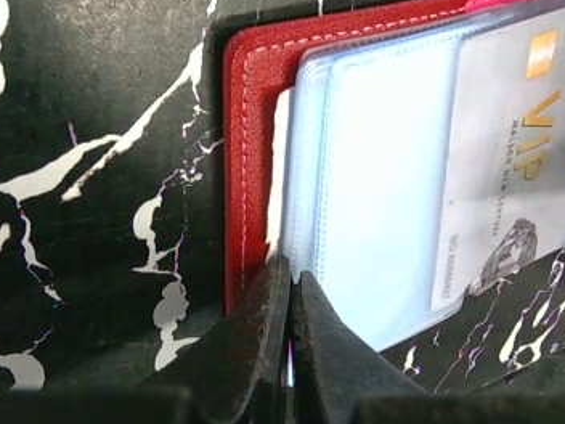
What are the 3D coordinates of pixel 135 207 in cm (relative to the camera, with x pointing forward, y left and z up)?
(12.3, 2.8, 0.1)

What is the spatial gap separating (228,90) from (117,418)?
0.292 feet

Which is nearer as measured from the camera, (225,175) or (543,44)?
(225,175)

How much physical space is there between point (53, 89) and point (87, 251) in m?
0.034

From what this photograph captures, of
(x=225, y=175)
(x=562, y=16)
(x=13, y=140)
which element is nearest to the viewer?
(x=13, y=140)

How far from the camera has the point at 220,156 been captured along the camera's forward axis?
0.127 meters

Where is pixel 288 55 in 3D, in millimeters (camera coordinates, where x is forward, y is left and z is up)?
(118, -1, 29)

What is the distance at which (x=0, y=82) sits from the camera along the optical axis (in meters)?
0.097

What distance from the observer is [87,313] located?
13.0 centimetres

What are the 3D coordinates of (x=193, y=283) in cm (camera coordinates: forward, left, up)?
(14.2, 2.0, -1.6)

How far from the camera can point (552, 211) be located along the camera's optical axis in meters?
0.197

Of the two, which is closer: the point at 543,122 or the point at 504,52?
the point at 504,52

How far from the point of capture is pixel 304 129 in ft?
0.411

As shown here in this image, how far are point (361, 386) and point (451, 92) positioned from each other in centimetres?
8.4

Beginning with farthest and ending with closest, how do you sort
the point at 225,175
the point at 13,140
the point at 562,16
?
the point at 562,16 → the point at 225,175 → the point at 13,140

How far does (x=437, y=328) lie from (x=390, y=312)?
55 mm

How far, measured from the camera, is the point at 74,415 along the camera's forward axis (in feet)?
0.111

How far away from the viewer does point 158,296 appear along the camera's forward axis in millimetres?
138

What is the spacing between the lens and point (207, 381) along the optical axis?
8.1 centimetres

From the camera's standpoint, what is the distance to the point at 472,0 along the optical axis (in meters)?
0.136

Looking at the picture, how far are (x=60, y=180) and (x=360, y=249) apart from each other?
7.2 cm

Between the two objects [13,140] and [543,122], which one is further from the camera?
[543,122]
